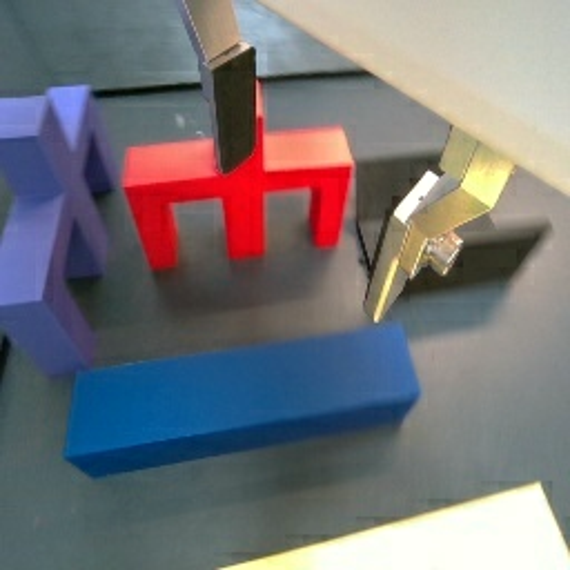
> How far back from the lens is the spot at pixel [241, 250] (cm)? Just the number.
28.4
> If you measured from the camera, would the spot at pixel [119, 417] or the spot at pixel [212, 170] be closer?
spot at pixel [119, 417]
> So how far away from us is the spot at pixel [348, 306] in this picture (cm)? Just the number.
27.1
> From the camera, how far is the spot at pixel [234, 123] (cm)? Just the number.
14.4
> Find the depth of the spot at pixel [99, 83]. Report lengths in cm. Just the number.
37.4
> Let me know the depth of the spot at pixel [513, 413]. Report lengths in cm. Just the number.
23.8
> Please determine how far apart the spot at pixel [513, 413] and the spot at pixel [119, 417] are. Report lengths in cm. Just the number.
25.4
